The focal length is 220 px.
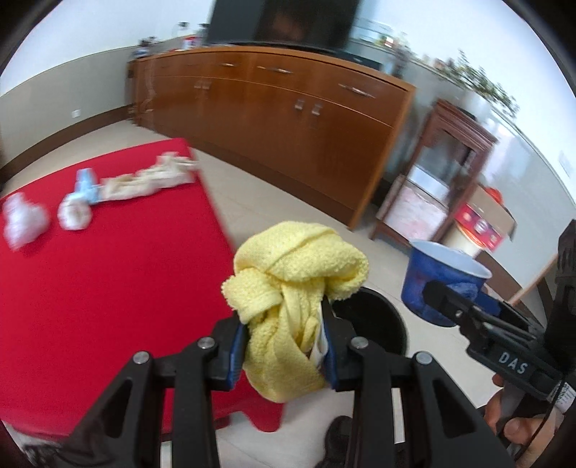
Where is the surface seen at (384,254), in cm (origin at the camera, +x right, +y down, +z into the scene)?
(51.8, 4.5, 101.4)

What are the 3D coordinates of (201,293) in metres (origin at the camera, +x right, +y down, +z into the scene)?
(-0.076, 0.046, 0.198)

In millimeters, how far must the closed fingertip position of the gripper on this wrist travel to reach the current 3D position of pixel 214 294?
95

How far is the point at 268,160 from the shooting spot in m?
1.144

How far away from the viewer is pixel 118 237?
0.218 m

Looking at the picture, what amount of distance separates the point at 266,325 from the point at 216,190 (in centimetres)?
111.3

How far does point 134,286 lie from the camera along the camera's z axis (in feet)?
0.599

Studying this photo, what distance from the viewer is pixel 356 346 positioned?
0.246 feet

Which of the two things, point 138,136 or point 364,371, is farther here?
point 138,136

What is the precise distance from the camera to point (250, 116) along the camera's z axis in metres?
1.033

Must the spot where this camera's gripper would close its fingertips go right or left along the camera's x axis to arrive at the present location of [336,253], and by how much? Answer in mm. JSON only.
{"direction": "right", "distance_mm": 27}

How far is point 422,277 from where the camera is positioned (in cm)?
13.6

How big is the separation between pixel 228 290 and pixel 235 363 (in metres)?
0.039

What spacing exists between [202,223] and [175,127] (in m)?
1.628

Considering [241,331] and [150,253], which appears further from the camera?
[150,253]

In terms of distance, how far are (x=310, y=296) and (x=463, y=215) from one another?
1161 mm

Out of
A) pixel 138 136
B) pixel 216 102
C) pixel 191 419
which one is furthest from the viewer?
pixel 138 136

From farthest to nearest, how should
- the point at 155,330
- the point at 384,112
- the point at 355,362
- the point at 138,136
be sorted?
the point at 138,136 → the point at 384,112 → the point at 155,330 → the point at 355,362

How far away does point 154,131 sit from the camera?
158.9 cm

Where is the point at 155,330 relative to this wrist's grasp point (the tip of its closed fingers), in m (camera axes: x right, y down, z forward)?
(-0.110, 0.040, 0.030)

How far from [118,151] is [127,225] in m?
0.297

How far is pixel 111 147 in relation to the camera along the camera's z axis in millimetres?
1333

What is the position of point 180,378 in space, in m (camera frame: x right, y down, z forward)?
(-0.033, 0.044, 0.058)

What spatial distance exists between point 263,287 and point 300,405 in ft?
1.901

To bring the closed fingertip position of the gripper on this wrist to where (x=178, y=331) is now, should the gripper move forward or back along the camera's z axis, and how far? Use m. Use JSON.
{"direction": "forward", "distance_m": 0.036}

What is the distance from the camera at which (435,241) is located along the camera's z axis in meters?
0.861
